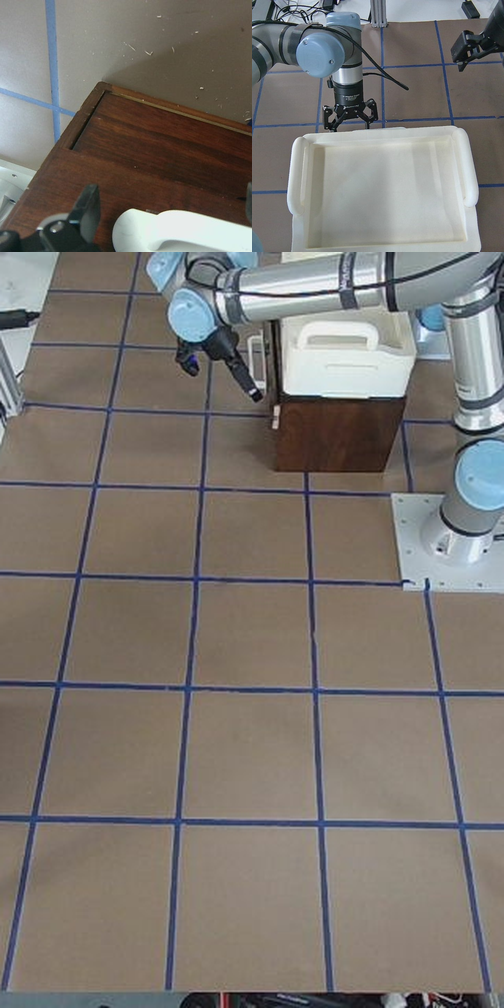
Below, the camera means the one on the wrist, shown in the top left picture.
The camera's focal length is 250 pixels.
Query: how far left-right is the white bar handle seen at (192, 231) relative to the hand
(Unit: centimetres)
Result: right 1.6 centimetres
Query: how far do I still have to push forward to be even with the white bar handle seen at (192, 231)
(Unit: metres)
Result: 0.011 metres
